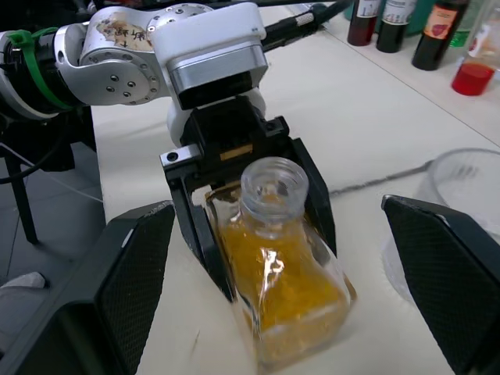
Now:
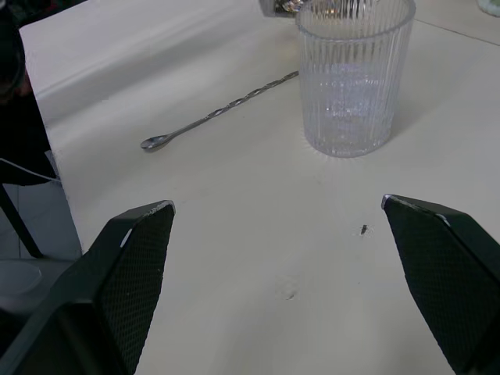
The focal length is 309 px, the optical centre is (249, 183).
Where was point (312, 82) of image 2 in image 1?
hidden
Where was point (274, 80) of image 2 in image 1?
[353, 184]
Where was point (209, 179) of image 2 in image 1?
hidden
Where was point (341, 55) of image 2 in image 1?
hidden
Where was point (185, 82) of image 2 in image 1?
hidden
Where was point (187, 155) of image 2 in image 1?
hidden
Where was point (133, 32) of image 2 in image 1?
hidden
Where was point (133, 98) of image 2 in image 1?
hidden
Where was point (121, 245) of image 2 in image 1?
on the gripper
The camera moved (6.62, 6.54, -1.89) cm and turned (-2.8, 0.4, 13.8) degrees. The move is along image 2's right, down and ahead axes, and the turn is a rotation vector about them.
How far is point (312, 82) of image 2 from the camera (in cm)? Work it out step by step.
Same point in image 1: hidden, so can't triangulate
Estimated depth ≈ 20.0 cm
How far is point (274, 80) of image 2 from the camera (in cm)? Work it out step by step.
Same point in image 1: (353, 184)
Lens distortion: small
With the camera's turn undone = (353, 184) rotated by (2.8, -0.4, -13.8) degrees = (346, 144)
Shift in x = 346 - 274 = 72 px
Pixels from centre = 346 - 249 = 97 px
Depth = (focal length · move right - pixels from centre · move ahead) / shift = (309 · 6.62 - 97 · (-1.89)) / 72 = (2045.58 - (-183.33)) / 72 = 2228.91 / 72 = 31.0 cm
